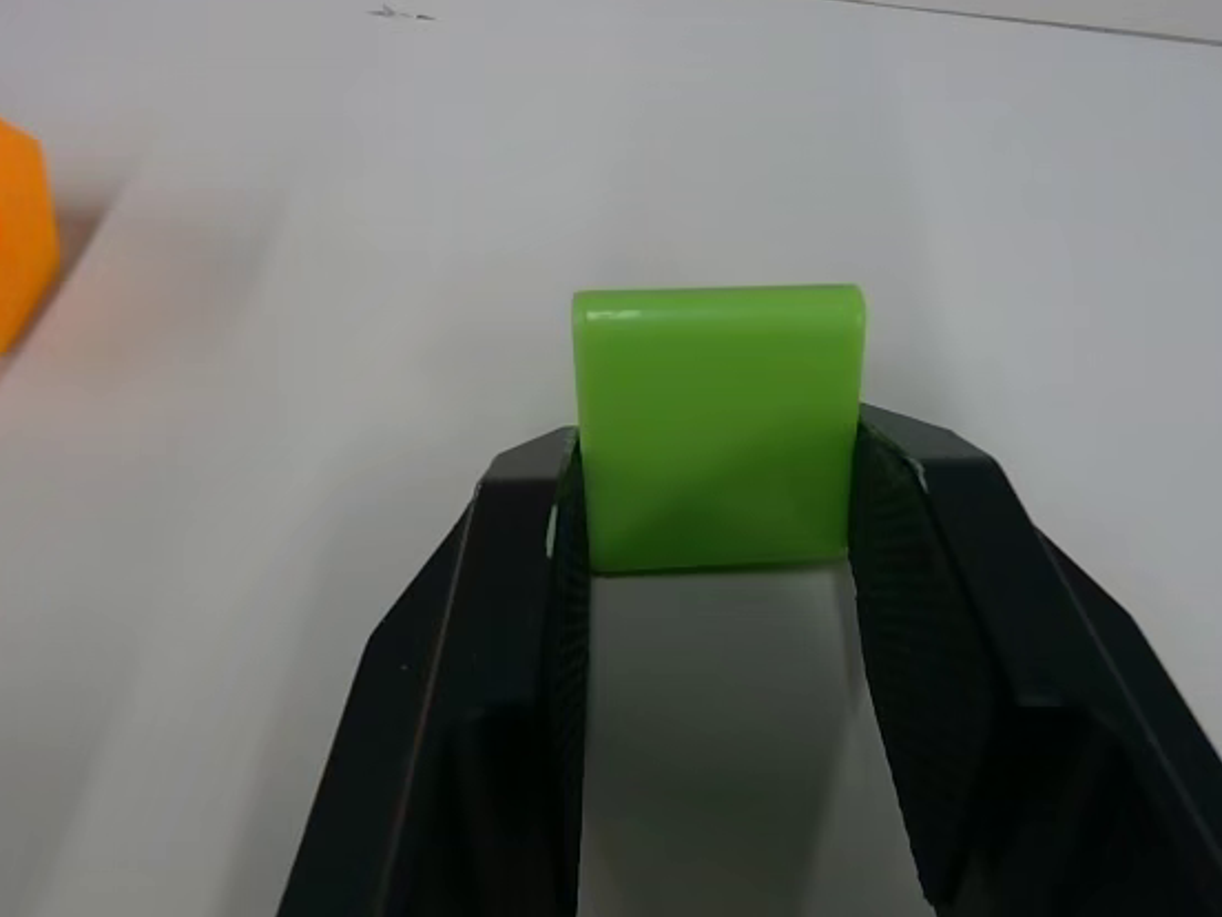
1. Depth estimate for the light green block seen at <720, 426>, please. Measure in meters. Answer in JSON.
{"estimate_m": 0.087}
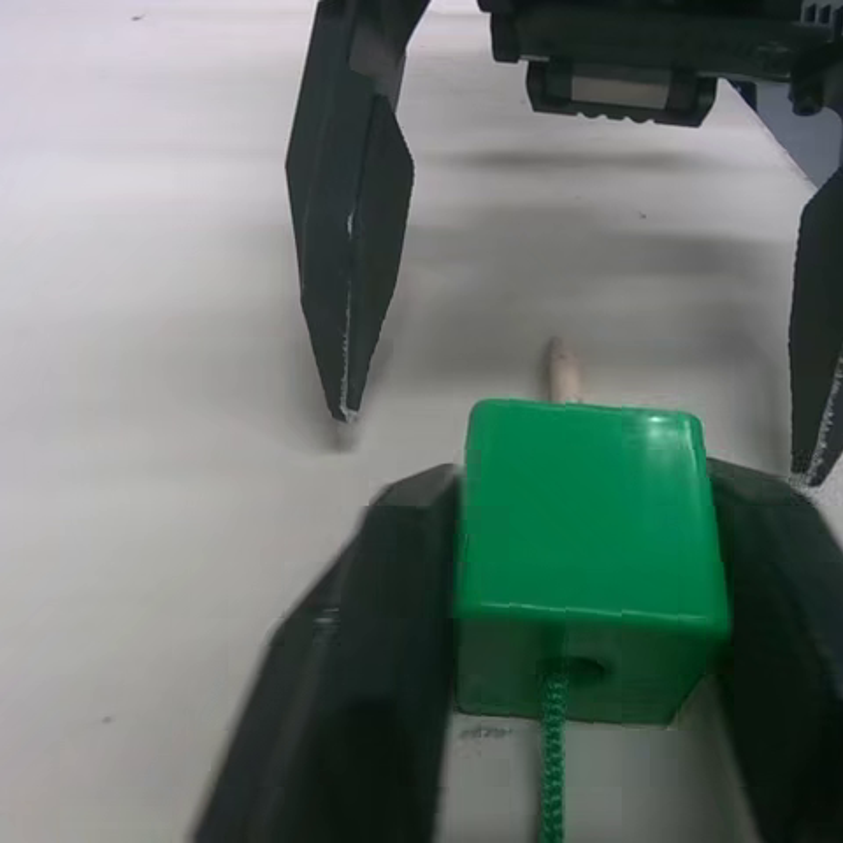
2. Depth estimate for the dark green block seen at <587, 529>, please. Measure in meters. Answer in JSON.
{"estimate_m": 0.076}
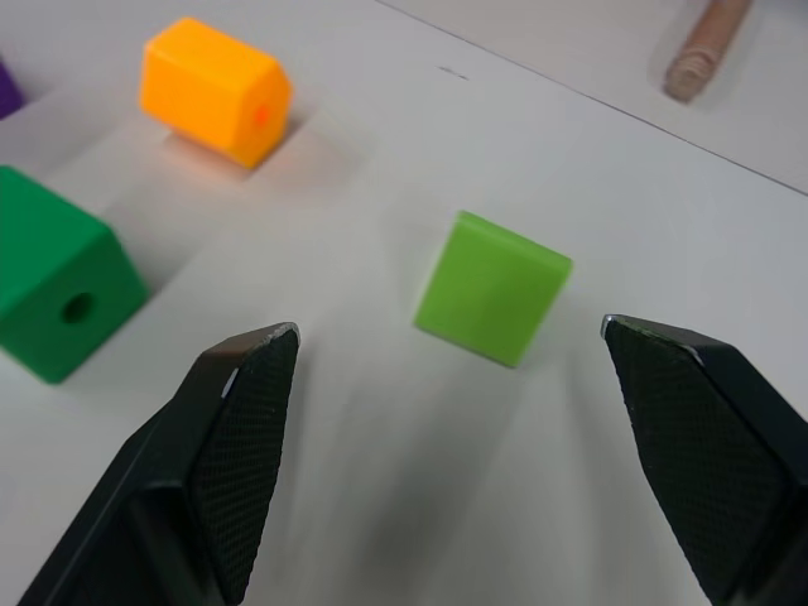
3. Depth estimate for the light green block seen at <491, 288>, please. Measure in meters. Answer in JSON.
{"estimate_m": 0.111}
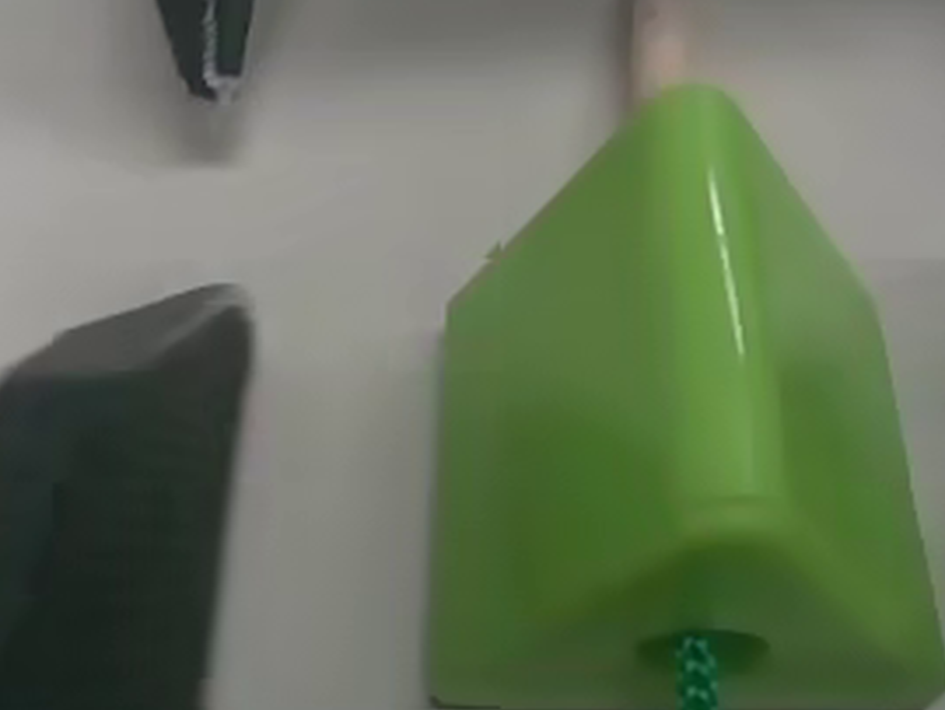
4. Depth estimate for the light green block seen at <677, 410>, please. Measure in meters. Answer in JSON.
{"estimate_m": 0.076}
